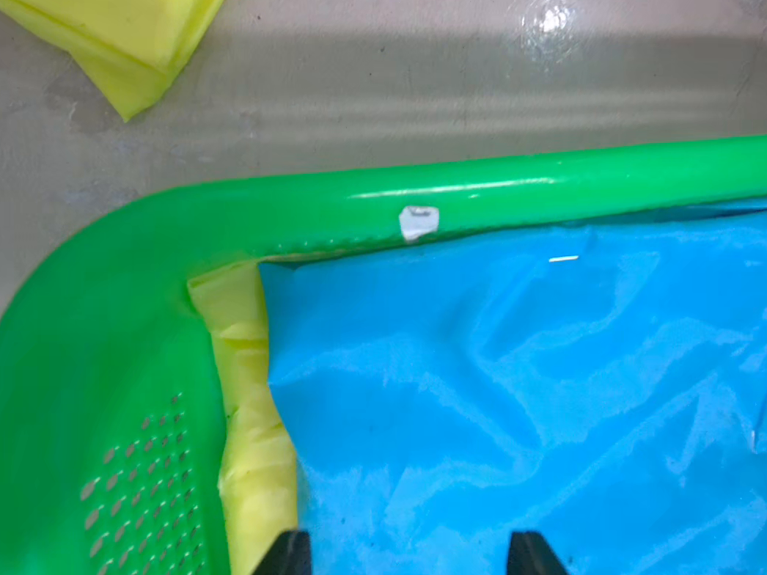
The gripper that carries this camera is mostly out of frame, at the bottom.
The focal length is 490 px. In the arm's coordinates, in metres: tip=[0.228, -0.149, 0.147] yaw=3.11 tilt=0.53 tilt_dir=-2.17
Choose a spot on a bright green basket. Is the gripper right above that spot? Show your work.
Bright green basket: pixel (96, 428)
Going straight down, the gripper lands at: (354, 431)
Gap right in the image ≈ -0.072 m
Gap up in the image ≈ 0.012 m
Image right, in the arm's axes = (cos(yaw), sin(yaw)) = (cos(3.11), sin(3.11)) = (-1.000, 0.032)
Image up, in the arm's axes = (-sin(yaw), cos(yaw)) = (-0.032, -1.000)
Move = gap right · image right + gap up · image up = -0.072 · (-1.000, 0.032) + 0.012 · (-0.032, -1.000) = (0.072, -0.014) m
New position = tip + move = (0.228, -0.149) + (0.072, -0.014) = (0.300, -0.163) m
Length of the move = √(0.072² + (-0.014)²) = 0.073 m
Lined up (within 0.02 m)? 0.073 ≥ 0.02, so no
